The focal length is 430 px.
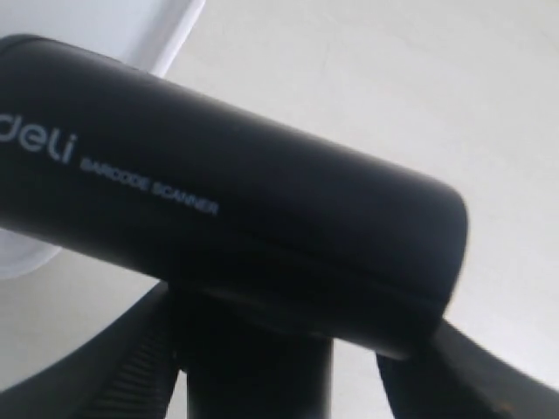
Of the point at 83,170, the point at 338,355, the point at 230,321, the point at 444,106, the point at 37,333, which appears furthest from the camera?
the point at 444,106

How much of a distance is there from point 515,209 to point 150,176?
0.27 m

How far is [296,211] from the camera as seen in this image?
7.4cm

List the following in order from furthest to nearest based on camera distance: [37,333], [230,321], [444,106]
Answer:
[444,106]
[37,333]
[230,321]

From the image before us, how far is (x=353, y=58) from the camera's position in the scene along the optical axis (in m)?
0.26

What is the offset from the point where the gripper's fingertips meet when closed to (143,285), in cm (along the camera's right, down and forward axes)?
(-6.6, 1.0, 8.7)

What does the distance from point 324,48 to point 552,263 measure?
200 mm

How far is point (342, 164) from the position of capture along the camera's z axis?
79 mm

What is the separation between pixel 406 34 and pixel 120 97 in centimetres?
23.9

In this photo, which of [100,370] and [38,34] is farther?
[38,34]

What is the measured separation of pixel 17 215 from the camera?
0.07 m

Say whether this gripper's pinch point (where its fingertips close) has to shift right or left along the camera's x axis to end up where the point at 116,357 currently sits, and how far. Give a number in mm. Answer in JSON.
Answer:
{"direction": "left", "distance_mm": 31}

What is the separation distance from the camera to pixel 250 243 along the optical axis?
74 millimetres

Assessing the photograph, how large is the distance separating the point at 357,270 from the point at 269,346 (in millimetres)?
31

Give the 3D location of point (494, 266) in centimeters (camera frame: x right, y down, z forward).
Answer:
(13.3, 4.5, 26.8)

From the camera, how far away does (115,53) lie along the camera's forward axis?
21.8 centimetres

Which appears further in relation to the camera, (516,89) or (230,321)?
(516,89)

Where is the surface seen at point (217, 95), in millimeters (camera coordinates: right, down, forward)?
(-33, -53, 232)

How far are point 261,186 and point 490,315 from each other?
0.24 meters

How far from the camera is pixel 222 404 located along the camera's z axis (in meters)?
0.10

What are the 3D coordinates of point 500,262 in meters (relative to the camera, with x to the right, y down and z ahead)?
(0.138, 0.043, 0.269)

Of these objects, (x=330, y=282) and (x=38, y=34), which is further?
(x=38, y=34)

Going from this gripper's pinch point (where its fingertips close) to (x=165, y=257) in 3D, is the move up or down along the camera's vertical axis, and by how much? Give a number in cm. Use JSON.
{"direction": "up", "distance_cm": 2.2}

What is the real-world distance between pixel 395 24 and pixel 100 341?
254mm

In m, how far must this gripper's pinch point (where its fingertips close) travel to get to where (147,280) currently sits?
0.11

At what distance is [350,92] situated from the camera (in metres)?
0.26

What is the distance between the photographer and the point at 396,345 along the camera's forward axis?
83mm
